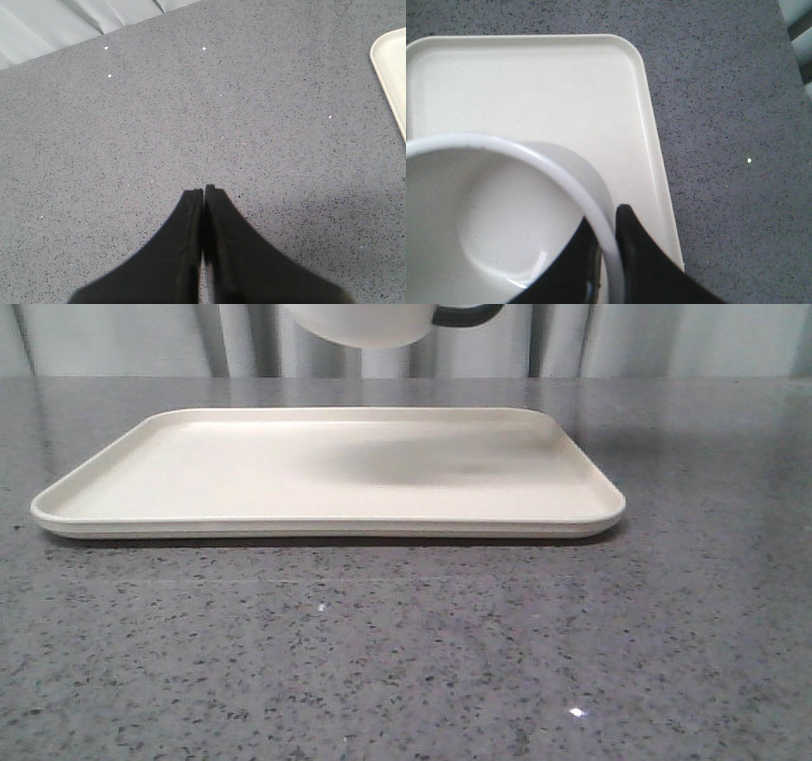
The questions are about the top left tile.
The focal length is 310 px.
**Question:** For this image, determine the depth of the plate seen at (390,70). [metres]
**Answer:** About 0.396 metres.

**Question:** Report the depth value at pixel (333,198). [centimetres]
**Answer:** 35.5 centimetres, roughly.

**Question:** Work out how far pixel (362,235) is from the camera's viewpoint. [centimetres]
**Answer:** That's 32.9 centimetres.

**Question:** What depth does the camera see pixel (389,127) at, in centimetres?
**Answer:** Close to 36.8 centimetres.

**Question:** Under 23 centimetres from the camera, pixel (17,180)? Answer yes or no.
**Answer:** No

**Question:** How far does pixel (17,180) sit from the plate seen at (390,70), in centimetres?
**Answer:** Looks like 60.2 centimetres.

